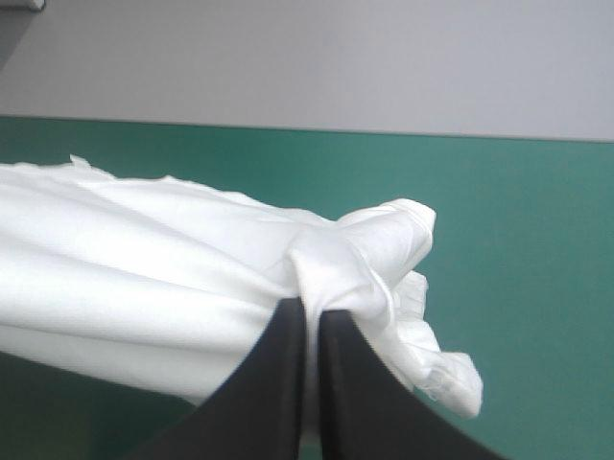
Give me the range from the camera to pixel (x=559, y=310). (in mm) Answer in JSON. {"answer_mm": 424}
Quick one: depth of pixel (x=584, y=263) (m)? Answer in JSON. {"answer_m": 0.441}
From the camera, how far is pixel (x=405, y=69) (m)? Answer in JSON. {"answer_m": 0.586}
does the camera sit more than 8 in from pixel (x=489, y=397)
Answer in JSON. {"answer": true}
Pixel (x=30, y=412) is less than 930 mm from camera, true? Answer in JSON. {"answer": true}
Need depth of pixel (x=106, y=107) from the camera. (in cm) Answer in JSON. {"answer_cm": 61.5}
